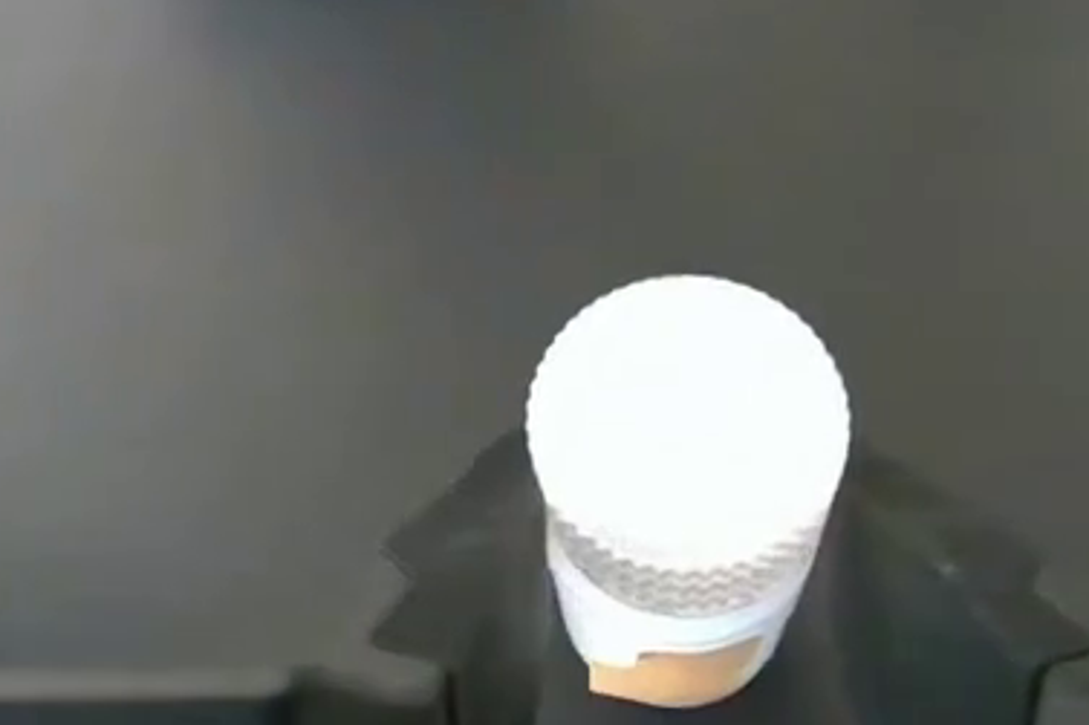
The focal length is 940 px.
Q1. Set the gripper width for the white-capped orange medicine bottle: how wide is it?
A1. approx. 2.8 cm

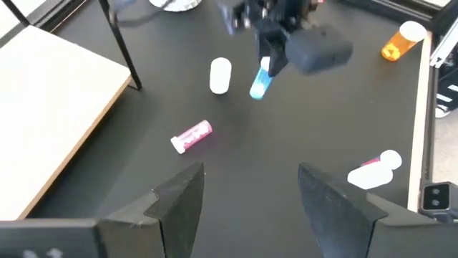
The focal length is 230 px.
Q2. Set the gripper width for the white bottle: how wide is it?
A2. approx. 3.4 cm

